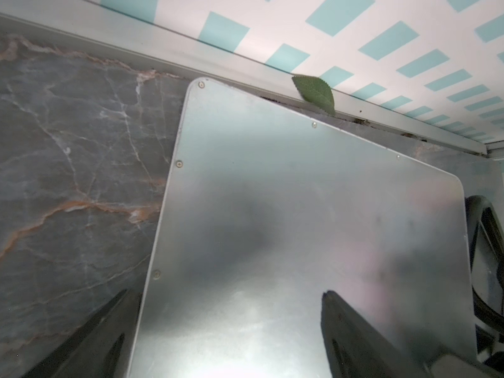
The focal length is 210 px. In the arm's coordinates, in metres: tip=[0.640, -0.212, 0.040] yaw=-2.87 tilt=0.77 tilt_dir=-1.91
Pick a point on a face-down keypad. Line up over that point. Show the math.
Face-down keypad: at (314, 229)
Spot straight below the gripper: (206, 287)
Error right in the image ≈ 0.083 m
Error up in the image ≈ 0.028 m
Image right, in the arm's axes = (cos(yaw), sin(yaw)) = (cos(-2.87), sin(-2.87)) = (-0.963, -0.268)
Image up, in the arm's axes = (-sin(yaw), cos(yaw)) = (0.268, -0.963)
Move = error right * image right + error up * image up = 0.083 * (-0.963, -0.268) + 0.028 * (0.268, -0.963) = (-0.072, -0.049) m
Target = tip + move = (0.640, -0.212) + (-0.072, -0.049) = (0.568, -0.261) m
Distance to move = sqrt((-0.072)^2 + (-0.049)^2) = 0.087 m
Lined up before moving (within 0.02 m)? 0.087 >= 0.02, so no
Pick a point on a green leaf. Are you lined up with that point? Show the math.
Green leaf: at (314, 93)
Spot straight below the gripper: (206, 287)
Error right in the image ≈ 0.116 m
Error up in the image ≈ 0.145 m
Image right, in the arm's axes = (cos(yaw), sin(yaw)) = (cos(-2.87), sin(-2.87)) = (-0.963, -0.268)
Image up, in the arm's axes = (-sin(yaw), cos(yaw)) = (0.268, -0.963)
Move = error right * image right + error up * image up = 0.116 * (-0.963, -0.268) + 0.145 * (0.268, -0.963) = (-0.073, -0.171) m
Target = tip + move = (0.640, -0.212) + (-0.073, -0.171) = (0.567, -0.383) m
Distance to move = sqrt((-0.073)^2 + (-0.171)^2) = 0.186 m
Lined up (within 0.02 m)? 0.186 >= 0.02, so no
